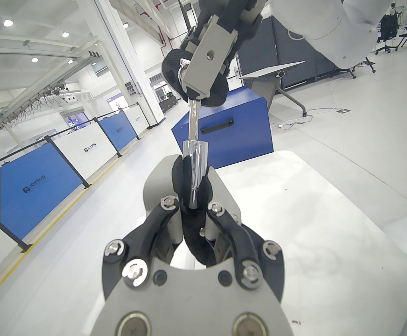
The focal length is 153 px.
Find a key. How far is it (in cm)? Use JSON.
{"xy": [192, 120], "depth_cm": 12.1}
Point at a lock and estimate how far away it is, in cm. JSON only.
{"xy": [194, 165], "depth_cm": 11.6}
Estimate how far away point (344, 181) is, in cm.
107.1
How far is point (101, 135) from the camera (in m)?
3.918
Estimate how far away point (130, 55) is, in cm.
466.0
